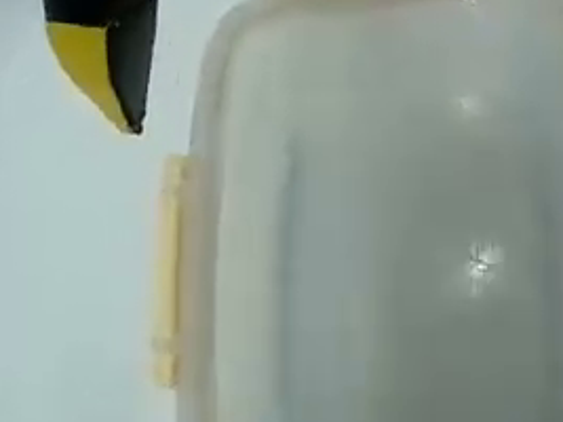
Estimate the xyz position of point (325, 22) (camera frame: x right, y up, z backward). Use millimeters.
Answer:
(16, 93, -208)

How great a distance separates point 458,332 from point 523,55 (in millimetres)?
119

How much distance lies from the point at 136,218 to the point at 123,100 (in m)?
0.123

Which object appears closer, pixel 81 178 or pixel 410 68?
pixel 410 68

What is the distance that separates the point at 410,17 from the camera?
0.189 metres

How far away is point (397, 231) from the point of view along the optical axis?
166mm

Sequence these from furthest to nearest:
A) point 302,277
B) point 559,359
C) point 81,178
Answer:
1. point 81,178
2. point 302,277
3. point 559,359

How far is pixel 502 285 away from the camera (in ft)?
0.471

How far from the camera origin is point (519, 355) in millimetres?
134

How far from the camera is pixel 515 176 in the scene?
151 mm

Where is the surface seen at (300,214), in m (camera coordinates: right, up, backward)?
(0.008, -0.001, -0.185)

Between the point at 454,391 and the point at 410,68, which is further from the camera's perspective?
the point at 410,68

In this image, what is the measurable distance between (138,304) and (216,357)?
0.054 metres

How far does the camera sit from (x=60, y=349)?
239 millimetres

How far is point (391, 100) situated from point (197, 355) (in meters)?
0.138

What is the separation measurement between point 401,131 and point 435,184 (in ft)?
0.089

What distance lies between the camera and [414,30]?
186 millimetres

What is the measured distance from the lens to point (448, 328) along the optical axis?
14.8 centimetres

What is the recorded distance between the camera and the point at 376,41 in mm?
192

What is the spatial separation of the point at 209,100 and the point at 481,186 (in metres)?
0.140

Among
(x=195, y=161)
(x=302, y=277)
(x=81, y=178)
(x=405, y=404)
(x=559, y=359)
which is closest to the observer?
(x=559, y=359)

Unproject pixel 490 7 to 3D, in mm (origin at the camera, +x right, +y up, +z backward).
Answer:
(87, 96, -174)

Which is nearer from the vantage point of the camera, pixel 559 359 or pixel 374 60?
pixel 559 359
